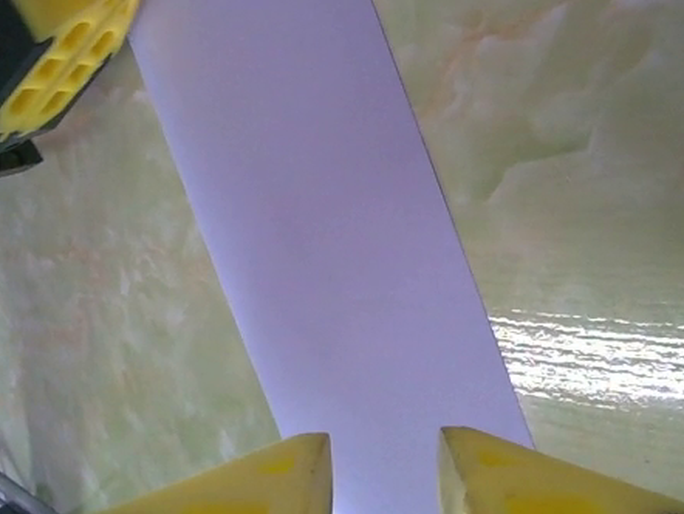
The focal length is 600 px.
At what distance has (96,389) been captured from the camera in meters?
0.341

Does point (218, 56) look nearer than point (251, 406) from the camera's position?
Yes

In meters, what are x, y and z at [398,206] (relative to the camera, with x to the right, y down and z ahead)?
(0.015, -0.013, 0.158)

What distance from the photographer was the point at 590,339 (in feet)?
0.434

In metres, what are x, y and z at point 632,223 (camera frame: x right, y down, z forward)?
(0.059, -0.007, 0.118)

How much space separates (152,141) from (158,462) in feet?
0.556

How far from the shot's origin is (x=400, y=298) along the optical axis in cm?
16.7

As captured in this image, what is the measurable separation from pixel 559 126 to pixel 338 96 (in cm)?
6.2

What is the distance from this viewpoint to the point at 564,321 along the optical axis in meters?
0.135

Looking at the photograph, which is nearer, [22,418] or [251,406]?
[251,406]

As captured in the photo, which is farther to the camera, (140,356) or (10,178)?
(10,178)

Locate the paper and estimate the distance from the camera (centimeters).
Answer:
(307,205), 18.1 centimeters

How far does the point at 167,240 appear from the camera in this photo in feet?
0.794

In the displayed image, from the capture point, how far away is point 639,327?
0.407 ft

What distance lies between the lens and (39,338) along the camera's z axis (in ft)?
1.244

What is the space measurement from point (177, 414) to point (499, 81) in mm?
218

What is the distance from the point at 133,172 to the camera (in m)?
0.244

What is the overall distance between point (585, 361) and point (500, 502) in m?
0.076
